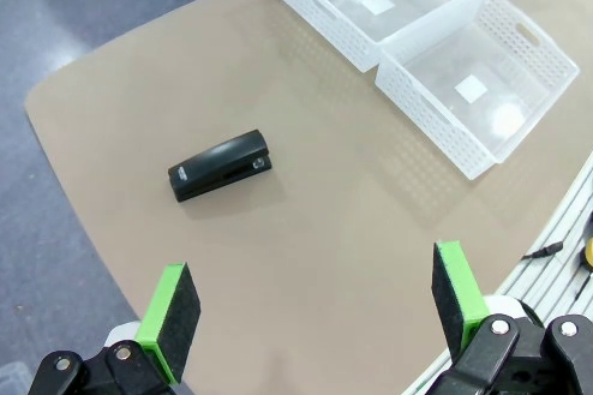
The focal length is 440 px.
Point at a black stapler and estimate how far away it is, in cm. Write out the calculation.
Location: (239, 157)
Opposite edges: (170, 183), (267, 147)
Size in the image = sqrt((267 - 170)^2 + (183 - 147)^2) = 103 px
Actual size: about 11.5 cm
Depth = focal length * actual size / size in the image = 440 * 11.5 / 103 = 49.1 cm
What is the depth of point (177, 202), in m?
0.493
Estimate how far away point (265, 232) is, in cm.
48.6
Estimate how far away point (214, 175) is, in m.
0.478
